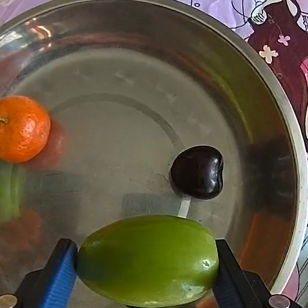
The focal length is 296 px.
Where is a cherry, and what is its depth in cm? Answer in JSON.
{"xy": [197, 172], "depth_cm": 15.3}
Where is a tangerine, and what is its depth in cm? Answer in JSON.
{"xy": [17, 129], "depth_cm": 15.2}
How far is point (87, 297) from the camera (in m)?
0.165
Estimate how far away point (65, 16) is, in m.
0.169
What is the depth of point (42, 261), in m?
0.170
